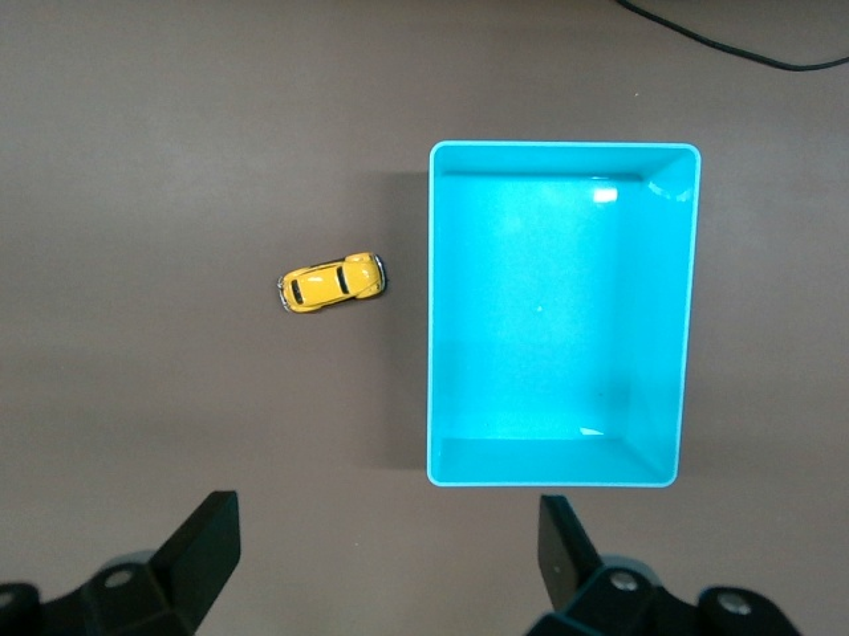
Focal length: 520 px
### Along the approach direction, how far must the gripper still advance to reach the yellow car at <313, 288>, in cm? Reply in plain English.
The approach-axis offset between the TCP and the yellow car at <313, 288> is 38.1 cm.

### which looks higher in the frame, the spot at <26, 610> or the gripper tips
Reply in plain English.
The gripper tips are higher in the frame.

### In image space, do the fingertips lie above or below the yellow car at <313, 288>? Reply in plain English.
In the camera image, the fingertips are below the yellow car at <313, 288>.

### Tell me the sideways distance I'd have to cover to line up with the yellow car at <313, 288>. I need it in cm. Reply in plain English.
The left-right offset of the yellow car at <313, 288> with respect to the end effector is 10.4 cm left.

